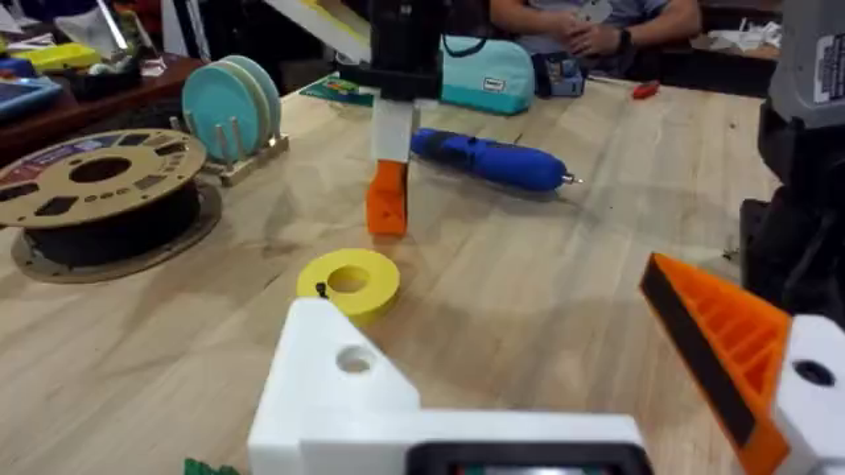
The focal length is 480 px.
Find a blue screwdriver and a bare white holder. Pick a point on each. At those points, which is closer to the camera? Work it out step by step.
Blue screwdriver: at (489, 157), depth ≈ 56.7 cm
Bare white holder: at (346, 383), depth ≈ 12.4 cm
Depths: 12.4 < 56.7
Answer: bare white holder
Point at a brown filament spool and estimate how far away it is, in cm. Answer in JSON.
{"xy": [98, 185], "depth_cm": 45.6}
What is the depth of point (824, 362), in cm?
14.3
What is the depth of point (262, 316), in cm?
40.6
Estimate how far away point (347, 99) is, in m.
0.818
